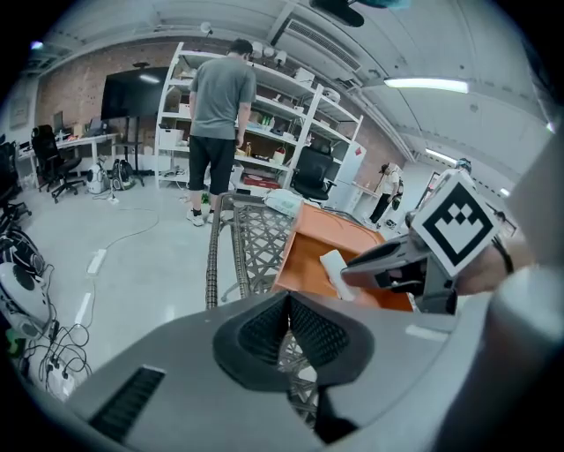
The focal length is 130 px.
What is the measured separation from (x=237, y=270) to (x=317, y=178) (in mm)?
2068

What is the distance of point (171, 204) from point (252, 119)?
157.9cm

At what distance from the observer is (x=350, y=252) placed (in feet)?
0.75

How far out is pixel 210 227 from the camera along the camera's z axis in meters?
1.24

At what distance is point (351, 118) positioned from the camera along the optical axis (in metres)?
1.80

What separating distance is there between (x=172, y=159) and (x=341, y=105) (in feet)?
11.05

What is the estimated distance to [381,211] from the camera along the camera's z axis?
107.68 inches

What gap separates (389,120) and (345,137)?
81.94 inches

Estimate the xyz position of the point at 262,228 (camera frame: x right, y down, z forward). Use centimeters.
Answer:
(-5.7, 1.1, 33.5)

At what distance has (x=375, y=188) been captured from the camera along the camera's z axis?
3727mm

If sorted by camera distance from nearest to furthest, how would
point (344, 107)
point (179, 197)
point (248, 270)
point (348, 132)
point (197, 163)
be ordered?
point (248, 270), point (197, 163), point (179, 197), point (344, 107), point (348, 132)

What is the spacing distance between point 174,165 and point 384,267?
2778 millimetres

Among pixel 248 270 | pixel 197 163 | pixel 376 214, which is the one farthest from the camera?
pixel 376 214

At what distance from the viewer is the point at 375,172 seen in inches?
132.35

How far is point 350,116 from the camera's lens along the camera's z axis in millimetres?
1736

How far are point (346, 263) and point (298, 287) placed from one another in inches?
3.63

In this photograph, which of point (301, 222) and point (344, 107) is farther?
point (344, 107)

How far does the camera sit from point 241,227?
310 millimetres

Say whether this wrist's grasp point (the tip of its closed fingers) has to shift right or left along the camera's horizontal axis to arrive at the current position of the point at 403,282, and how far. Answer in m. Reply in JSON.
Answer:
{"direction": "right", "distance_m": 0.124}

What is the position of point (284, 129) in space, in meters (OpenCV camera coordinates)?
(-0.004, -1.697, 2.093)

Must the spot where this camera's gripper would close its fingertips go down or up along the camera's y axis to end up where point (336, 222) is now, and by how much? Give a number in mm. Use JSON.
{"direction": "up", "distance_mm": 58}

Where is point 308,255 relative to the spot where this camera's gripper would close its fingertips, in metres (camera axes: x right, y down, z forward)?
(0.040, 0.009, 0.143)

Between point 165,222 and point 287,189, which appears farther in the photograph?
point 287,189

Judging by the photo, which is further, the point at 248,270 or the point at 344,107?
the point at 344,107

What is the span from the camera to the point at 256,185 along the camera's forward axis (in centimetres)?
203.0

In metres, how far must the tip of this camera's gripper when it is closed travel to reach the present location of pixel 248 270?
0.13

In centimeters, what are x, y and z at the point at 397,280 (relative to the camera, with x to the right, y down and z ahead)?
(12.7, 6.4, 11.6)
